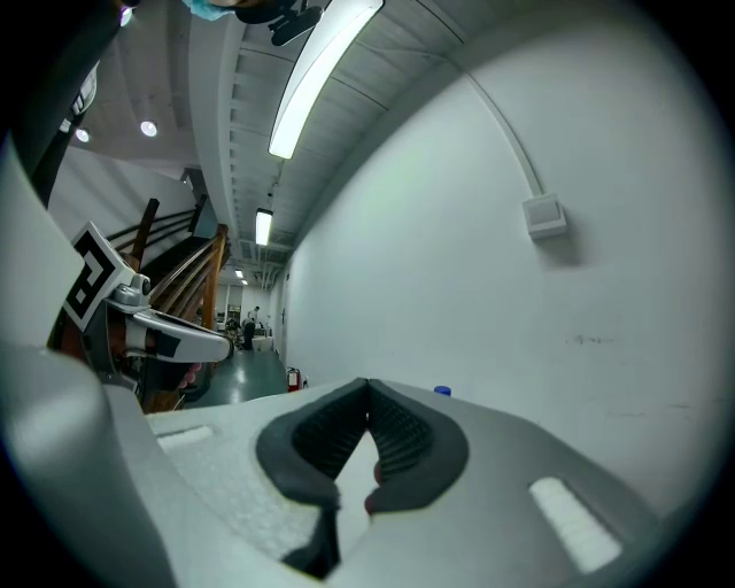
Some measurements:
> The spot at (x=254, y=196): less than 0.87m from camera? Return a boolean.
False
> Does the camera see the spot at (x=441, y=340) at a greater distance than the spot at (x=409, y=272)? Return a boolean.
False
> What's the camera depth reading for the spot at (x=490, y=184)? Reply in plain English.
From where the picture was taken, the spot at (x=490, y=184) is about 0.41m away.
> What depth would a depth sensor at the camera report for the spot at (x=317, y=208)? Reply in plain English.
In this image, the depth of the spot at (x=317, y=208) is roughly 2.15m.
